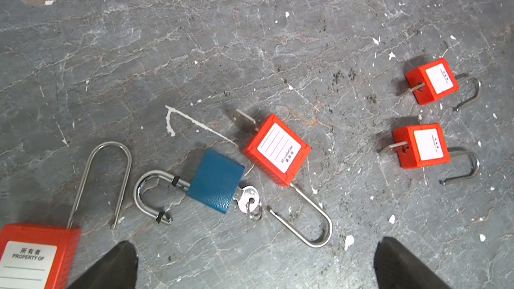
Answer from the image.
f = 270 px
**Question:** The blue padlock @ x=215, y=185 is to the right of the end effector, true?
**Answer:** no

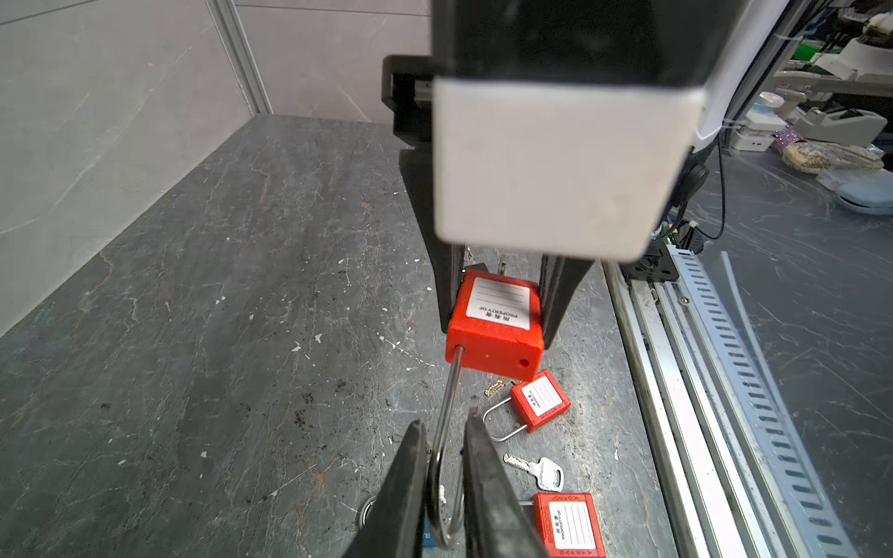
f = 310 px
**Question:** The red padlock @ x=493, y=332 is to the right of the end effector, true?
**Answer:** yes

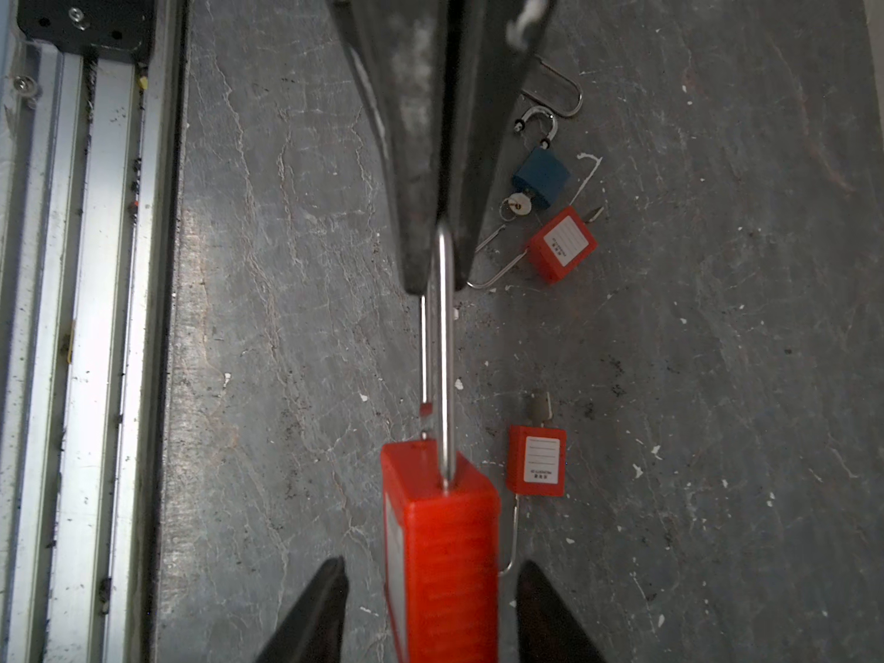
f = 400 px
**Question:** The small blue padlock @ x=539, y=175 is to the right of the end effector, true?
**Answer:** yes

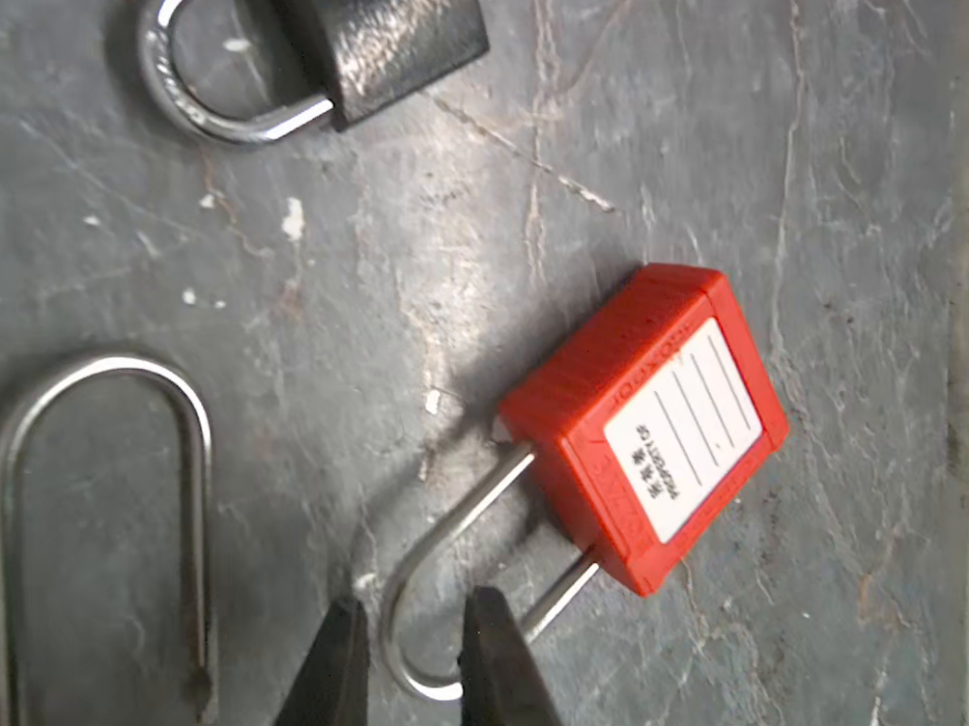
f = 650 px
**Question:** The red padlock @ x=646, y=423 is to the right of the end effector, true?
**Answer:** yes

